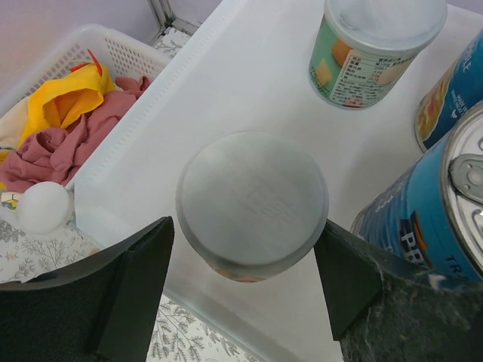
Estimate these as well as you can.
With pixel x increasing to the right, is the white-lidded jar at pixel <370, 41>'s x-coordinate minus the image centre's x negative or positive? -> positive
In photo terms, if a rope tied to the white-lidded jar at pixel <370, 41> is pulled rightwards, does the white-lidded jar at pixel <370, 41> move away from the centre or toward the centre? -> away from the centre
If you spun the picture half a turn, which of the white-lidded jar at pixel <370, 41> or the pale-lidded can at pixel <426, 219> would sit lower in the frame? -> the white-lidded jar
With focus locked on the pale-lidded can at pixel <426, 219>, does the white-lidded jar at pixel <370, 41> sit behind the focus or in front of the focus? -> behind the focus
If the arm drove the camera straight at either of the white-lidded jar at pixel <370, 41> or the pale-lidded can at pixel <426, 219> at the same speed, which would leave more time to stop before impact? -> the white-lidded jar
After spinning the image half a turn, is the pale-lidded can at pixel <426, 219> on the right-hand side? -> no
